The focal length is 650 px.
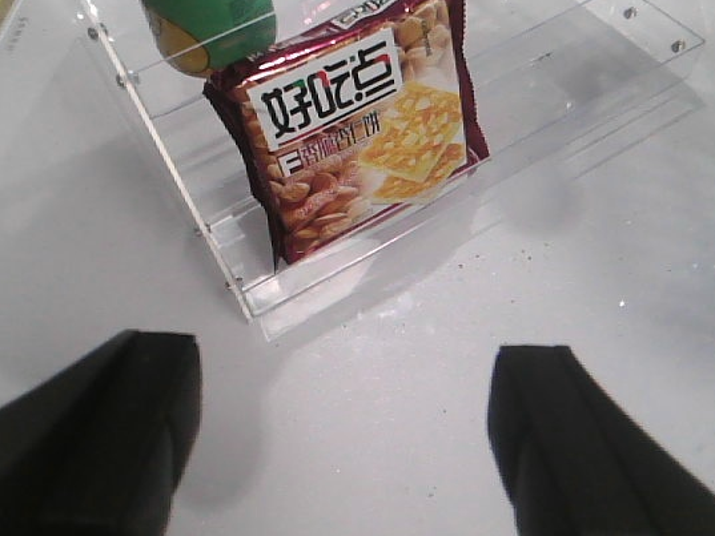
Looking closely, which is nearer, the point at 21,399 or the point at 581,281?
the point at 21,399

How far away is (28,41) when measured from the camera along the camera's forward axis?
0.513 m

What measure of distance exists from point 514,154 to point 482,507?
22.2 centimetres

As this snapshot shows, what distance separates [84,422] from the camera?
0.088m

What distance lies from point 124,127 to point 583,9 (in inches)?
14.00

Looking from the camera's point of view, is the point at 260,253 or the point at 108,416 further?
the point at 260,253

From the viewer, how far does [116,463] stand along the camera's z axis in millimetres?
83

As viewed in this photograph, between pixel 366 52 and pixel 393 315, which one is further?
pixel 393 315

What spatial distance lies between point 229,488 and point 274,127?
0.180m

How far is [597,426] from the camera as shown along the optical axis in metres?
0.090

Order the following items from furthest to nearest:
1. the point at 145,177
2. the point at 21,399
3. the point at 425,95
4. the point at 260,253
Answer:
1. the point at 145,177
2. the point at 260,253
3. the point at 425,95
4. the point at 21,399

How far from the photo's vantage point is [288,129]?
12.51 inches

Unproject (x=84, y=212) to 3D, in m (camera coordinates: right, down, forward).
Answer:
(-0.177, -0.036, 0.423)

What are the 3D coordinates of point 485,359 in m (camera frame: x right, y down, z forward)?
(0.069, 0.049, 0.357)

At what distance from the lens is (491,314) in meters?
0.370

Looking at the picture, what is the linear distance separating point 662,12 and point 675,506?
508 mm

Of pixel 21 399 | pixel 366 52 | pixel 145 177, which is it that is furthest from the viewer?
pixel 145 177

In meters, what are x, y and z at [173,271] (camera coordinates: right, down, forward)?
(-0.111, 0.002, 0.395)

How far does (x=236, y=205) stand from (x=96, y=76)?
0.175 metres

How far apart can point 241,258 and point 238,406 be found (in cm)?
9.1

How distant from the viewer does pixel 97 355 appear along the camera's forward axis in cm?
10.1

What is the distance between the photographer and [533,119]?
44.3cm

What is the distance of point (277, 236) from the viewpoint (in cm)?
35.9
